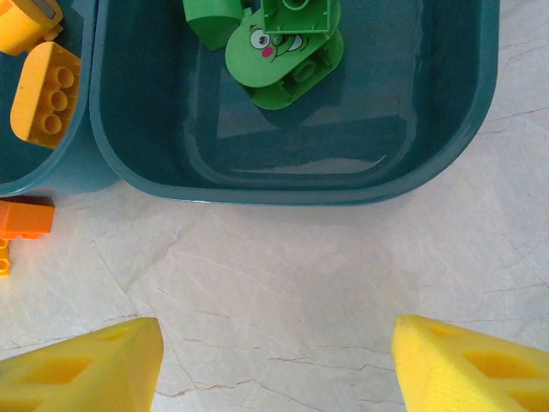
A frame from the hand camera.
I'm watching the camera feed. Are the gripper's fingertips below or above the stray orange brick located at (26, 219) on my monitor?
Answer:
In the 2D image, the gripper's fingertips are below the stray orange brick located at (26, 219).
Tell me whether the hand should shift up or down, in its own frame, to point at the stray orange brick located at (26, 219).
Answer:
In the gripper frame, pointing straight at the stray orange brick located at (26, 219) requires the gripper to move down.
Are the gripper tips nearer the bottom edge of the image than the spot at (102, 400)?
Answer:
No.
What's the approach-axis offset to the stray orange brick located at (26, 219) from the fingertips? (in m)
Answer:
0.120 m from the fingertips.
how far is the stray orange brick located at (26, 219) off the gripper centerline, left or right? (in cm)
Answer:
For the stray orange brick located at (26, 219): 15.9 cm to the left.
